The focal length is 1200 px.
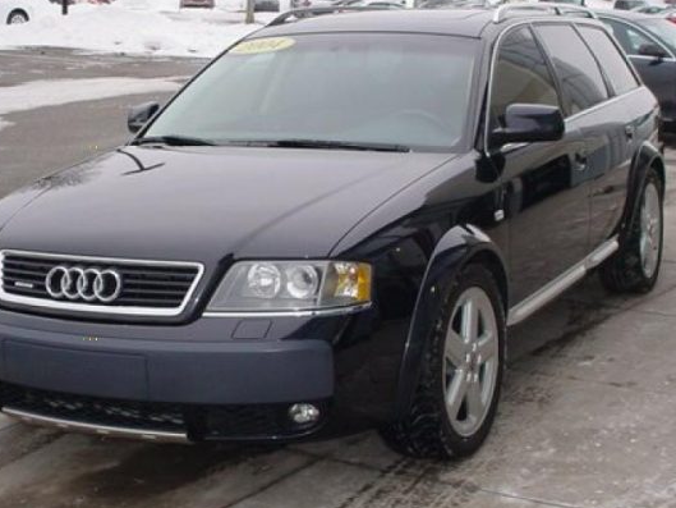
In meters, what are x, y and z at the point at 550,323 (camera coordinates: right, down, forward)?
(1.12, 0.36, 6.34)

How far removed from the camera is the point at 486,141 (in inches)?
192

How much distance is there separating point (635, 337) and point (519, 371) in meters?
0.88

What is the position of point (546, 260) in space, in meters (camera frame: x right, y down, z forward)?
(0.93, 0.03, 5.37)

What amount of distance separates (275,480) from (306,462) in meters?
0.21

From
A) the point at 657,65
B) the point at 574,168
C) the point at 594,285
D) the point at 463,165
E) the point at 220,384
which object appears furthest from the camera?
the point at 657,65

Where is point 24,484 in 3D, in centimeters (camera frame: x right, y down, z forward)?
(-113, 83, 433)

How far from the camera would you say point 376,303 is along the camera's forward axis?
12.9 ft

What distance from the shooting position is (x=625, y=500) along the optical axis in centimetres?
408

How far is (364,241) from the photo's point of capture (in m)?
3.97

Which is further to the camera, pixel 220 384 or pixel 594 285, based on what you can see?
pixel 594 285

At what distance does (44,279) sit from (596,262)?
314 centimetres

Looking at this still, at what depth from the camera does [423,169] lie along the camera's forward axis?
4537mm

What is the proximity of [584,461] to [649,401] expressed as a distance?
0.80 metres

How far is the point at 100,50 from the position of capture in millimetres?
31658

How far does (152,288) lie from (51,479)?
0.97 meters

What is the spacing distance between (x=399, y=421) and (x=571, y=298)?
9.67 feet

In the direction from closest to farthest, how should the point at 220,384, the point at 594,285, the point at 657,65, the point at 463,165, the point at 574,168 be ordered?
the point at 220,384 → the point at 463,165 → the point at 574,168 → the point at 594,285 → the point at 657,65

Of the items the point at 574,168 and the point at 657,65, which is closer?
the point at 574,168

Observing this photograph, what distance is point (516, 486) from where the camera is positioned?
4217mm

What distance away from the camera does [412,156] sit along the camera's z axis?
15.5ft

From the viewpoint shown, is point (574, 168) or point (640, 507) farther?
point (574, 168)

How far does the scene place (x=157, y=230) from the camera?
4006mm
